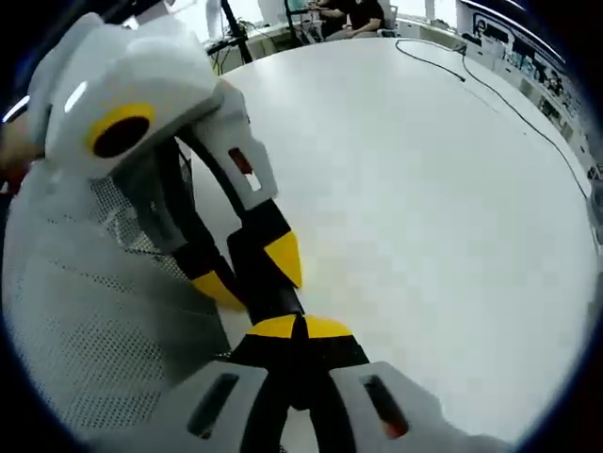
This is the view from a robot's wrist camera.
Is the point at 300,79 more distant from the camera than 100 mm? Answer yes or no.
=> Yes.
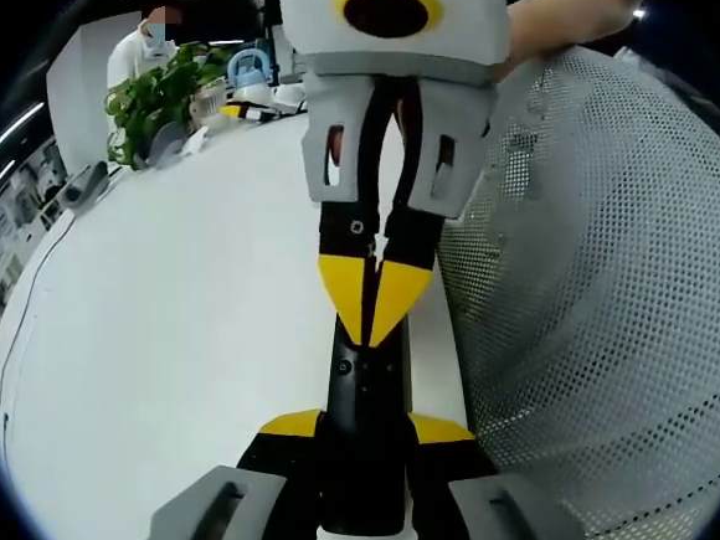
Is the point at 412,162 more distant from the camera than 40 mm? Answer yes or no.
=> Yes.
